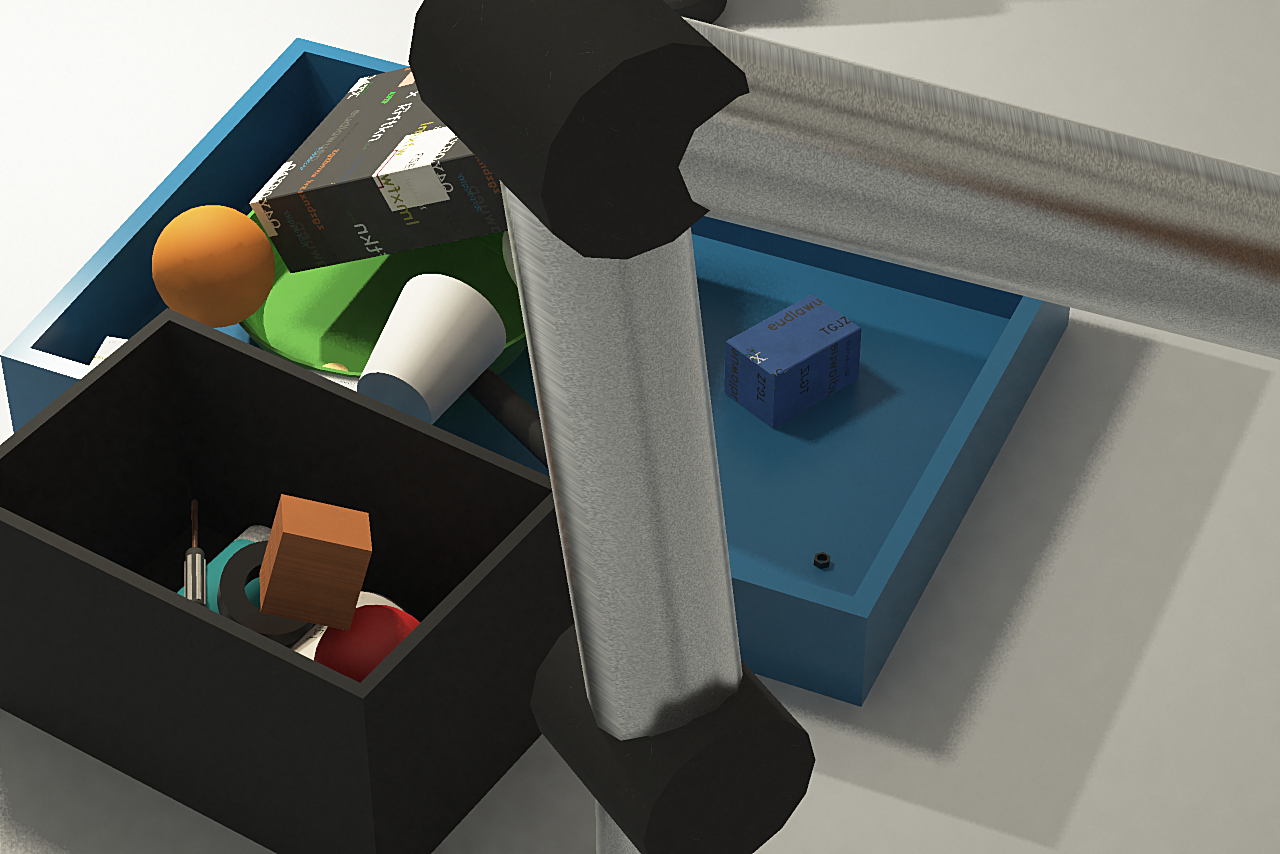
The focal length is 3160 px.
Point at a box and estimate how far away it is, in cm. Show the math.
Location: (792, 360)
Edges: (730, 395), (855, 324)
Size in the image = sqrt((855 - 730)^2 + (395 - 324)^2) = 144 px
Actual size ≈ 9.6 cm
Distance = focal length * actual size / size in the image = 3160 * 9.6 / 144 = 210.7 cm
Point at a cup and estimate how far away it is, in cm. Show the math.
Location: (432, 347)
Edges: (385, 325), (482, 372)
Size in the image = sqrt((482 - 385)^2 + (372 - 325)^2) = 108 px
Actual size ≈ 6.9 cm
Distance = focal length * actual size / size in the image = 3160 * 6.9 / 108 = 201.9 cm
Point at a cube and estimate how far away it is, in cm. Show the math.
Location: (315, 562)
Edges: (303, 620), (328, 504)
Size in the image = sqrt((328 - 303)^2 + (620 - 504)^2) = 119 px
Actual size ≈ 6.9 cm
Distance = focal length * actual size / size in the image = 3160 * 6.9 / 119 = 183.2 cm
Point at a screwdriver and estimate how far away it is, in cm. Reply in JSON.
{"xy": [195, 565], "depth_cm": 191.5}
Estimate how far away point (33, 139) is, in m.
2.353
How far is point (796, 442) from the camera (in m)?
2.089
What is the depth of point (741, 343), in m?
2.095
